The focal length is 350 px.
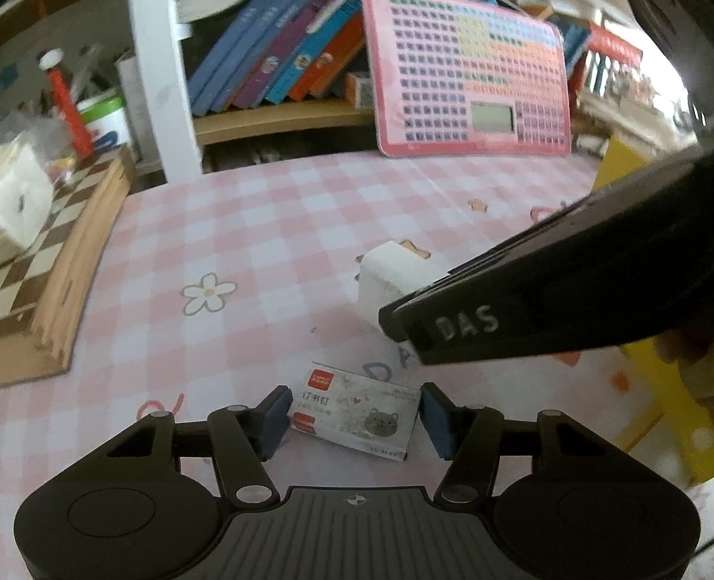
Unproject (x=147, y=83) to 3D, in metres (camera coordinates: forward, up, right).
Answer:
(0.252, 0.205, -0.203)

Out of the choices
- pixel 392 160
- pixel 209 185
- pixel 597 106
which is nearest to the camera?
pixel 209 185

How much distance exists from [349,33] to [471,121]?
7.43 inches

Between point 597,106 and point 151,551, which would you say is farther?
point 597,106

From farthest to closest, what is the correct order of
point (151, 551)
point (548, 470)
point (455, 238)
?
point (455, 238) > point (548, 470) > point (151, 551)

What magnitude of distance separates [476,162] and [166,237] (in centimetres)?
34.2

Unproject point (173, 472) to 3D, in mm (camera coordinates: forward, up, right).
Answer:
(61, -39, -40)

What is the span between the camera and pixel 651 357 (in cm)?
16.9

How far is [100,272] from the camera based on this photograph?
0.235m

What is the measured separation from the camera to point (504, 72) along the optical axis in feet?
1.195

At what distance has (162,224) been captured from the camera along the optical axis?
280 mm

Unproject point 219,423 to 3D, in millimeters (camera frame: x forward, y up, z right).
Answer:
(88, -37, -39)

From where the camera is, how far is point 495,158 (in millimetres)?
396

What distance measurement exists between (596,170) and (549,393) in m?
0.444

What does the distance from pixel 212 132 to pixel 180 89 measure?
7.2 cm

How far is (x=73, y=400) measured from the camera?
6.15 inches

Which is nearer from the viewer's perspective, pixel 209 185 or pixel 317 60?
pixel 209 185

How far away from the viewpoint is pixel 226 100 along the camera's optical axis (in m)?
0.369

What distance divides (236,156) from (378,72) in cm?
19.3

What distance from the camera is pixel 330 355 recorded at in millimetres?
191

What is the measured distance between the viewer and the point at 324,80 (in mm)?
382

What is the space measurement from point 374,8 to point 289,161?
20.8 centimetres

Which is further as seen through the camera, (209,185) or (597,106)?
(597,106)
